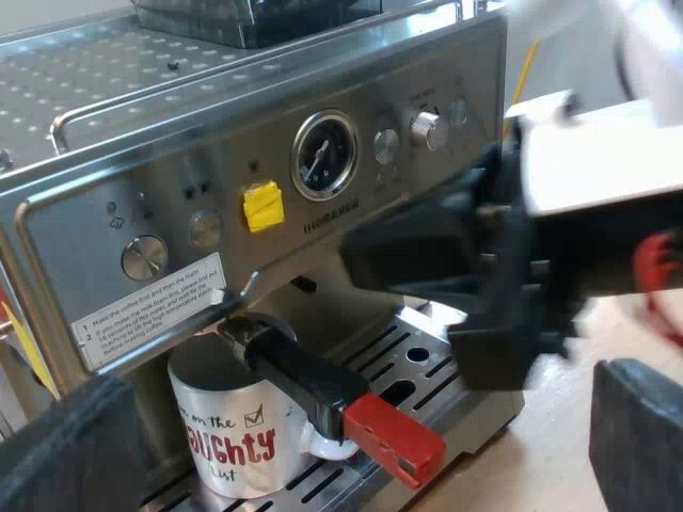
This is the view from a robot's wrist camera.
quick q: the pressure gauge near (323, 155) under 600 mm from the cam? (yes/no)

yes

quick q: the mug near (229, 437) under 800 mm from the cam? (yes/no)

yes

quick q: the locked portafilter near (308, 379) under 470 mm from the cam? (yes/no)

yes

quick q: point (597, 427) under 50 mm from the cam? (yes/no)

no

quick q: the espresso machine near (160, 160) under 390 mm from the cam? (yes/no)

yes

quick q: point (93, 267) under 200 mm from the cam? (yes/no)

no

